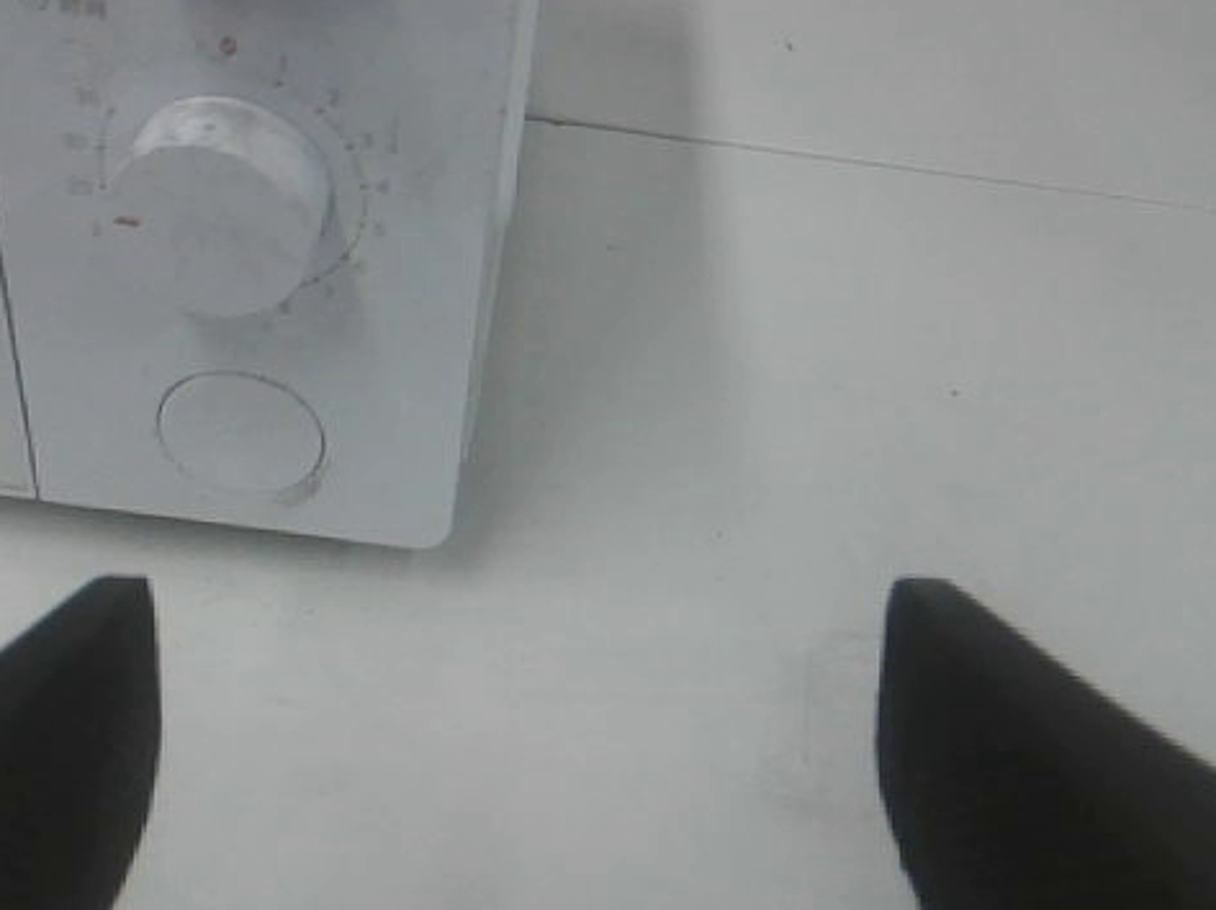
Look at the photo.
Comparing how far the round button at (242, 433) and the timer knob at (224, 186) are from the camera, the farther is the round button.
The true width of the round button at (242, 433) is 35 millimeters.
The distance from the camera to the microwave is 225 millimeters.
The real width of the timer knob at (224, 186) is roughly 34 millimeters.
